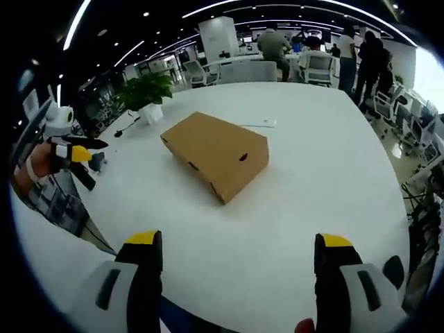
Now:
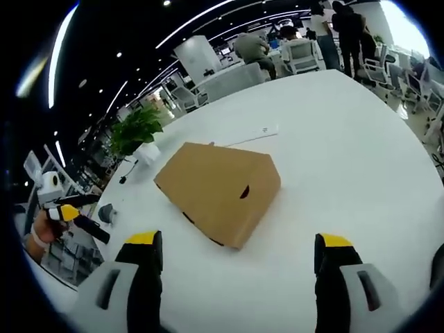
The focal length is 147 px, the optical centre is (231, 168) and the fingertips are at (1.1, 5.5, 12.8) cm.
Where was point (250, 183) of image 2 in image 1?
[248, 152]
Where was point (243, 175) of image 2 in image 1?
[244, 145]
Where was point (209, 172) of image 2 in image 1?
[216, 137]
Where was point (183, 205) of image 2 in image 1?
[190, 157]
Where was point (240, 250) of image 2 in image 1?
[226, 204]
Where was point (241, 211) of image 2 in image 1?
[236, 170]
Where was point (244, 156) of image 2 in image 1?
[246, 133]
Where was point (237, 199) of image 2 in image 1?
[236, 160]
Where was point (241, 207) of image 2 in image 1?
[237, 167]
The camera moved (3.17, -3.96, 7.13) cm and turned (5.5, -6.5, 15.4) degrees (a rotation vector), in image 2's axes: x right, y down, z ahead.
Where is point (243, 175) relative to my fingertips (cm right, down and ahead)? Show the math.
Match in image 1: (244, 145)
Lens distortion: small
With the camera's turn undone = (244, 145) rotated by (-5.5, 6.5, -15.4) degrees = (256, 154)
Shift in y = 154 − 175 = -21 px
Pixels from centre = 154 − 168 = -14 px
Depth = (focal length × move down − pixels from centre × move ahead) / shift = (147 × (-3.96) − (-14) × 7.13) / (-21) = (-582.12 − (-99.82)) / (-21) = -482.3 / (-21) = 23.0 cm
Right of the camera = (x − centre x) × depth / focal length = (243 − 231) × 23.0 / 147 = 1.9 cm
Down from the camera = (y − centre y) × depth / focal length = (175 − 168) × 23.0 / 147 = 1.1 cm
From the fingertips = (right, down, depth) − fingertips = (1.9, 1.1, 23.0) − (1.1, 5.5, 12.8) = (0.8, -4.4, 10.2) cm
Between the fingers? no
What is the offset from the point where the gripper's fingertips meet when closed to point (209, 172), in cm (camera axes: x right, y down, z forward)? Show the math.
Match in image 1: (216, 137)
Lens distortion: small
With the camera's turn undone = (216, 137) rotated by (-5.5, 6.5, -15.4) degrees = (227, 154)
Shift in x = 227 − 209 = 18 px
Pixels from centre = 227 − 231 = -4 px
Depth = (focal length × move right − pixels from centre × move ahead) / shift = (147 × 3.17 − (-4) × 7.13) / 18 = (465.99 − (-28.52)) / 18 = 494.51 / 18 = 27.5 cm
Right of the camera = (x − centre x) × depth / focal length = (209 − 231) × 27.5 / 147 = -4.1 cm
Down from the camera = (y − centre y) × depth / focal length = (172 − 168) × 27.5 / 147 = 0.7 cm
From the fingertips = (right, down, depth) − fingertips = (-4.1, 0.7, 27.5) − (1.1, 5.5, 12.8) = (-5.2, -4.8, 14.7) cm
Between the fingers? no
